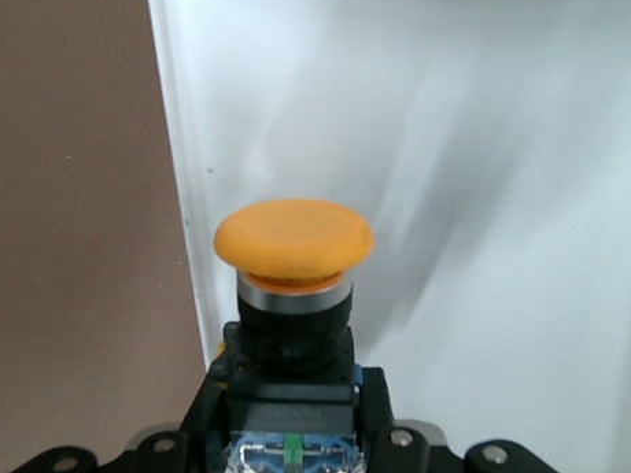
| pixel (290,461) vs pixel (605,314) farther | pixel (605,314) |
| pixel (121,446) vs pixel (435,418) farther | pixel (121,446) |
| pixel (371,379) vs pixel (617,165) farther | pixel (617,165) |
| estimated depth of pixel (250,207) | 15.5 centimeters |
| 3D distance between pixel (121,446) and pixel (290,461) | 34.6 centimeters |
